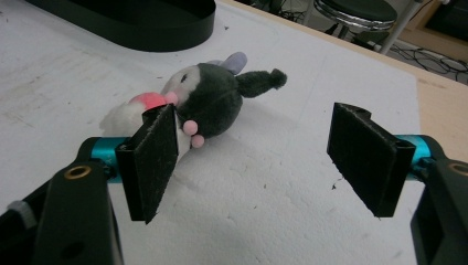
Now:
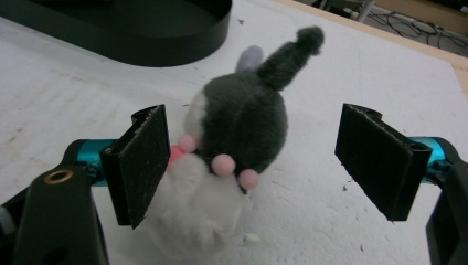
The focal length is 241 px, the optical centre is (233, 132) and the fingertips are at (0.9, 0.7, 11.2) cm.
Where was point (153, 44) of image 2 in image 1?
[143, 33]
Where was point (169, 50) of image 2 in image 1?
[155, 38]
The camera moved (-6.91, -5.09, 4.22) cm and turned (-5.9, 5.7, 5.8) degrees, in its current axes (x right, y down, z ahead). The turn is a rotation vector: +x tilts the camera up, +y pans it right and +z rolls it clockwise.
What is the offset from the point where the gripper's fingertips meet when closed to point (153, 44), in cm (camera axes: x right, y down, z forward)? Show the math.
Same point in image 1: (143, 33)
Lens distortion: small
With the camera's turn undone = (143, 33) rotated by (5.9, -5.7, -5.8) degrees = (97, 9)
Shift in x = 97 − 153 = -56 px
Pixels from centre = 97 − 233 = -136 px
Depth = (focal length × move right − pixels from centre × move ahead) ÷ shift = (241 × (-6.91) − (-136) × 4.22) ÷ (-56) = (-1665.31 − (-573.92)) ÷ (-56) = -1091.39 ÷ (-56) = 19.5 cm
Right of the camera = (x − centre x) × depth ÷ focal length = (153 − 233) × 19.5 ÷ 241 = -6.5 cm
Down from the camera = (y − centre y) × depth ÷ focal length = (44 − 132) × 19.5 ÷ 241 = -7.1 cm
Offset = (right, down, depth) − fingertips = (-6.5, -7.1, 19.5) − (0.9, 0.7, 11.2) = (-7.4, -7.8, 8.3) cm
If I closed now, would that point be between the fingertips? no
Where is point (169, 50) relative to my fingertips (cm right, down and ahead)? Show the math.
Same point in image 1: (155, 38)
Lens distortion: small
With the camera's turn undone = (155, 38) rotated by (5.9, -5.7, -5.8) degrees = (112, 14)
Shift in x = 112 − 169 = -57 px
Pixels from centre = 112 − 233 = -121 px
Depth = (focal length × move right − pixels from centre × move ahead) ÷ shift = (241 × (-6.91) − (-121) × 4.22) ÷ (-57) = (-1665.31 − (-510.62)) ÷ (-57) = -1154.69 ÷ (-57) = 20.3 cm
Right of the camera = (x − centre x) × depth ÷ focal length = (169 − 233) × 20.3 ÷ 241 = -5.4 cm
Down from the camera = (y − centre y) × depth ÷ focal length = (50 − 132) × 20.3 ÷ 241 = -6.9 cm
Offset = (right, down, depth) − fingertips = (-5.4, -6.9, 20.3) − (0.9, 0.7, 11.2) = (-6.3, -7.6, 9.1) cm
If I closed now, would that point be between the fingertips? no
